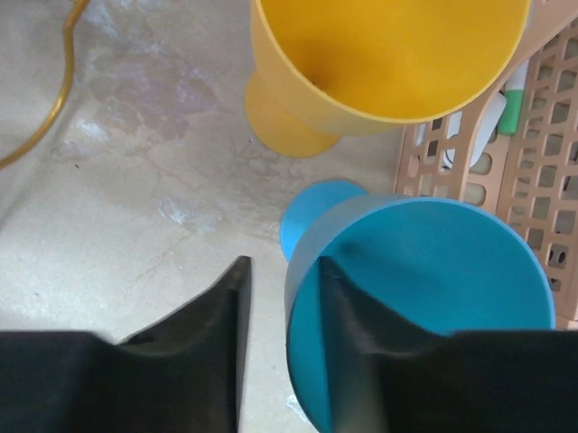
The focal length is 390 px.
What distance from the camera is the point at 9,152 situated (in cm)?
25.2

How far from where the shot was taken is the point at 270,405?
0.285 m

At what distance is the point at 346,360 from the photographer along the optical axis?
7.3 centimetres

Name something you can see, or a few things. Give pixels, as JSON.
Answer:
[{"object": "blue wine glass", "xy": [432, 280]}]

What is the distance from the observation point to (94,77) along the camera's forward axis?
10.05 inches

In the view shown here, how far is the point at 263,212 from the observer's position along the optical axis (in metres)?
0.275

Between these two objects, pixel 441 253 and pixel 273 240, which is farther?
pixel 273 240

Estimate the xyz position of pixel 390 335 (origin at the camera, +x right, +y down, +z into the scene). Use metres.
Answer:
(0.020, 0.023, 0.076)

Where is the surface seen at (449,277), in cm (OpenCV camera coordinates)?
(6.6, 2.5, 16.1)

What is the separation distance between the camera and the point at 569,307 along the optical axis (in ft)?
0.699

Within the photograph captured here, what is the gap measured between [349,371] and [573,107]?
9.87 inches

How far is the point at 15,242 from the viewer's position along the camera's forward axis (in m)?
0.256

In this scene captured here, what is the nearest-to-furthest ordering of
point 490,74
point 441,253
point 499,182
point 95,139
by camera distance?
point 490,74, point 441,253, point 95,139, point 499,182

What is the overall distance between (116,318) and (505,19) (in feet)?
0.888

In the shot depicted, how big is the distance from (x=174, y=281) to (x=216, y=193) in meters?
0.068

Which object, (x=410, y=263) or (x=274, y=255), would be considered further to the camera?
(x=274, y=255)

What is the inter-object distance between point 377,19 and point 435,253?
112mm

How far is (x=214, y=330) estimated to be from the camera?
3.12 inches
